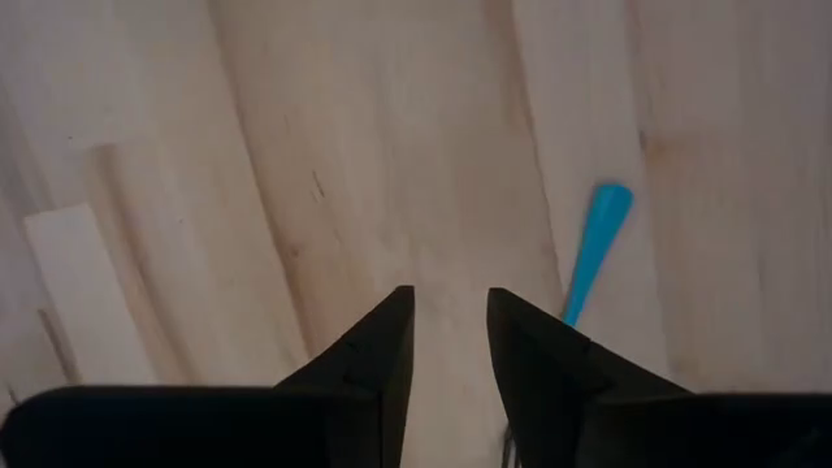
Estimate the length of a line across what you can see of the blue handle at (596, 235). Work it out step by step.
Real span ~ 6.7 cm
Edge pixels: (565, 309), (618, 185)
Span in the image = sqrt((618 - 565)**2 + (309 - 185)**2) = 135 px
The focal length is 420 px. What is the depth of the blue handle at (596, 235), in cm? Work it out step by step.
Distance = focal length * real span / span in the image = 420 * 6.7 / 135 = 20.8 cm
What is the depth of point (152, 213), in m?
0.219
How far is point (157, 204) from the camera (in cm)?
21.8
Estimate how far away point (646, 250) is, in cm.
20.7
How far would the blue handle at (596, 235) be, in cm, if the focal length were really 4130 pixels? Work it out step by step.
Distance = focal length * real span / span in the image = 4130 * 6.7 / 135 = 205.0 cm
